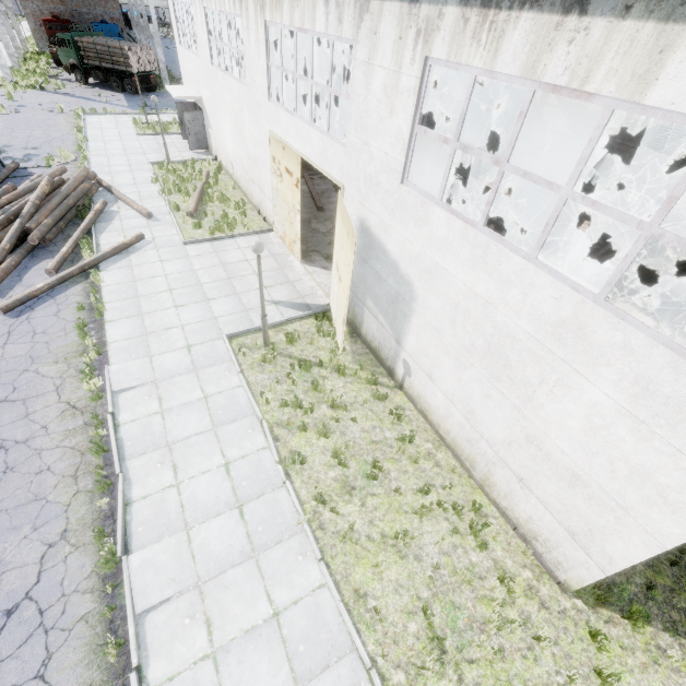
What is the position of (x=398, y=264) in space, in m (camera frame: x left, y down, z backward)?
(-1.29, -1.83, -8.19)

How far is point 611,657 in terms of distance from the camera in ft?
18.6

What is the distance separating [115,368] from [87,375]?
2.47 feet

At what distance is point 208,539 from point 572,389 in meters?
6.84

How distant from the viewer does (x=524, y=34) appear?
447 centimetres

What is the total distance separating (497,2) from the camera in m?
4.65

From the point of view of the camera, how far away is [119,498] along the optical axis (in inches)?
270

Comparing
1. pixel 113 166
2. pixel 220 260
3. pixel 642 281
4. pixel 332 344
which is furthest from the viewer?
pixel 113 166

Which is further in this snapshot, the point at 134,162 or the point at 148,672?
the point at 134,162

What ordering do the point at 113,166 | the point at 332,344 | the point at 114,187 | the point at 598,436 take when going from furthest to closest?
1. the point at 113,166
2. the point at 114,187
3. the point at 332,344
4. the point at 598,436

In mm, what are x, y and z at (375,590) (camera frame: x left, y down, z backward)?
(-577, 4425, -6255)

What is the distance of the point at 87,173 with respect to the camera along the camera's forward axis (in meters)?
16.4

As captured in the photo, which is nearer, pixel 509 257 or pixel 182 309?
pixel 509 257

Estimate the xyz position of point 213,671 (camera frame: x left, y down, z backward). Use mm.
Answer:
(1971, 4998, -5326)

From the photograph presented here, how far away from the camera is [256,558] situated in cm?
645

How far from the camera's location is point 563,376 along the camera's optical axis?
17.4 feet

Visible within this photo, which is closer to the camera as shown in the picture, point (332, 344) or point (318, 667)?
point (318, 667)

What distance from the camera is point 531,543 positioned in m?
6.86

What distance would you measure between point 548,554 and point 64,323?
13460 millimetres

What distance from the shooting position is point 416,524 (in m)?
7.13

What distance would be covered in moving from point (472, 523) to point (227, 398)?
20.6 ft

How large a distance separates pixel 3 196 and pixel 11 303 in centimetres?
702

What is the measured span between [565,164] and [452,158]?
59.2 ft
